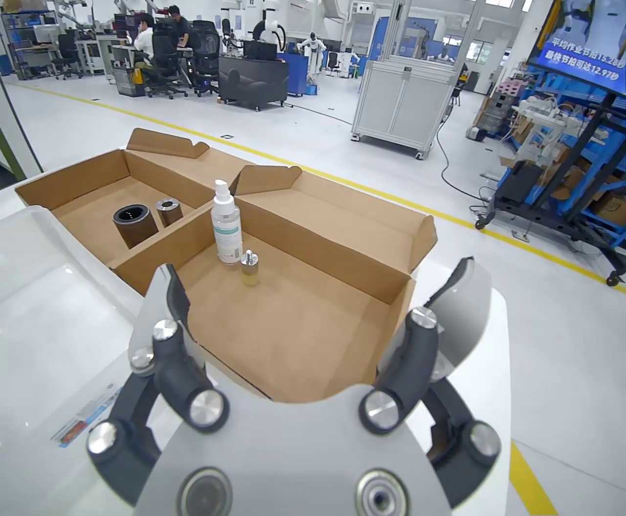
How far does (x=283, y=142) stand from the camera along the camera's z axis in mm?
2612

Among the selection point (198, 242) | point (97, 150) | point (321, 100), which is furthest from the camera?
point (321, 100)

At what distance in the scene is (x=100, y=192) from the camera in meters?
0.492

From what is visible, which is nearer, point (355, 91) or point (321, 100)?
point (321, 100)

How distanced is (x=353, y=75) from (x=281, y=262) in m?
8.072

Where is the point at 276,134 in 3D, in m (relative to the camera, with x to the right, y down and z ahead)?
(-0.318, -1.386, 2.821)

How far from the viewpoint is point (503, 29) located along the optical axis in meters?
4.086

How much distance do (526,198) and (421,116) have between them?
55.75 inches

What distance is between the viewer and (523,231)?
177.7 cm

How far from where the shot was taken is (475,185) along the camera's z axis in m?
2.300

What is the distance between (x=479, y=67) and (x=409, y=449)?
7.269m

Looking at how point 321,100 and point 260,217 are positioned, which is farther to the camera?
point 321,100

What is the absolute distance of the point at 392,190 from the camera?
2021 mm

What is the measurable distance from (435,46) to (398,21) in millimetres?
662

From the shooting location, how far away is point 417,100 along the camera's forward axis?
246.6cm

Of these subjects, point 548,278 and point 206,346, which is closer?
point 206,346

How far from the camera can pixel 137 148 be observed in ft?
1.758

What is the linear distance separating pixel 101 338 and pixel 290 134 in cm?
301.4

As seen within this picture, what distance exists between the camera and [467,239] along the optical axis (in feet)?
5.235

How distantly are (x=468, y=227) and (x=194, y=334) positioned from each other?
200.3cm

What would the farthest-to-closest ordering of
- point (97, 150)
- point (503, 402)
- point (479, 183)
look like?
point (479, 183)
point (97, 150)
point (503, 402)

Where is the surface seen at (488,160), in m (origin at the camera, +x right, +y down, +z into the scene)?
(2.470, -1.168, 2.924)

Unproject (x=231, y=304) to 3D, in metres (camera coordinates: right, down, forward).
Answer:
(-0.102, 0.080, 0.335)
